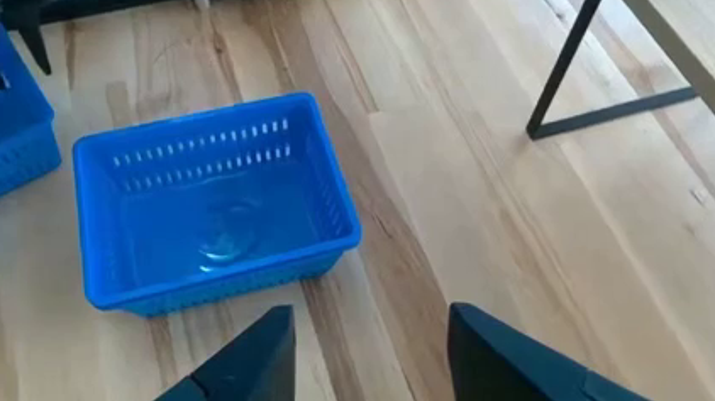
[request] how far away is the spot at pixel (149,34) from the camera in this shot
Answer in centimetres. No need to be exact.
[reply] That's 46 centimetres.
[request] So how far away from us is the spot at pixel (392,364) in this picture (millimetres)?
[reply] The depth is 336 millimetres.
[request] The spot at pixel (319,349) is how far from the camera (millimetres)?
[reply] The camera is 337 millimetres from the spot at pixel (319,349).
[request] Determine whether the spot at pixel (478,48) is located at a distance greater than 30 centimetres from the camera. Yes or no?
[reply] Yes.
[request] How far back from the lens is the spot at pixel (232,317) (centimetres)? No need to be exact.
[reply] The camera is 34 centimetres from the spot at pixel (232,317).
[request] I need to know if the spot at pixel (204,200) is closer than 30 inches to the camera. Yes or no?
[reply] Yes.
